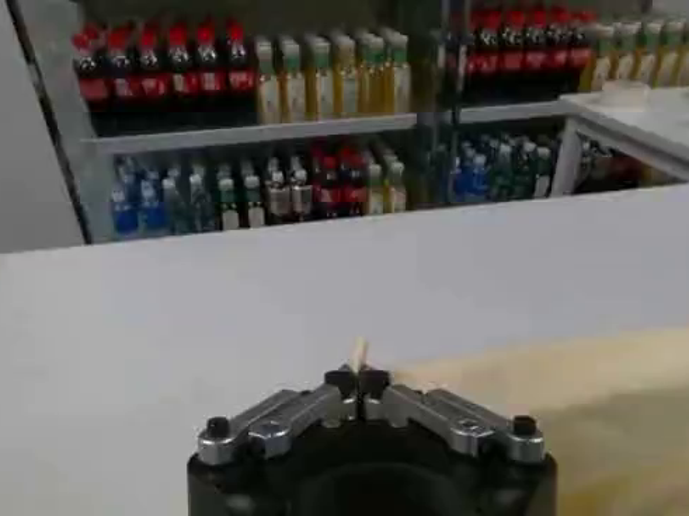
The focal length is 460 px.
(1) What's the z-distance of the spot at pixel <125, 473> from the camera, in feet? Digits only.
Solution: 0.9
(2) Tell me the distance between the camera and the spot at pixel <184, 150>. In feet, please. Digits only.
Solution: 4.7
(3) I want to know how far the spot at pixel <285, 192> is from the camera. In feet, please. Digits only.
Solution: 4.4
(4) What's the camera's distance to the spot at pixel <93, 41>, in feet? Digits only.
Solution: 3.6
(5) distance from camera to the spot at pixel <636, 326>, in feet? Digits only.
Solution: 1.3
